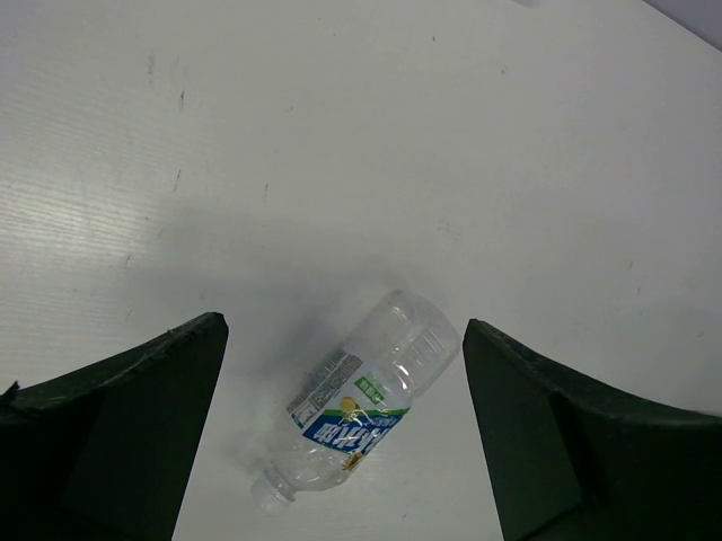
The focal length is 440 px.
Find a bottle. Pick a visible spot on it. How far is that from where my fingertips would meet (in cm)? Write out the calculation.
Where the fingertips would meet: pixel (342, 324), depth ≈ 14.9 cm
Bottle: pixel (357, 397), depth ≈ 31.6 cm
Forward = object depth - fingertip depth = 31.6 - 14.9 = 16.7 cm
Right of the fingertips ≈ 0.3 cm
Down from the fingertips ≈ 7.1 cm
Distance = √(forward² + right² + down²) = √(16.7² + 0.3² + 7.1²) = 18.1 cm
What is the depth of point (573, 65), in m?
0.456
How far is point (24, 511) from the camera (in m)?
0.067
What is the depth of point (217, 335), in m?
0.146
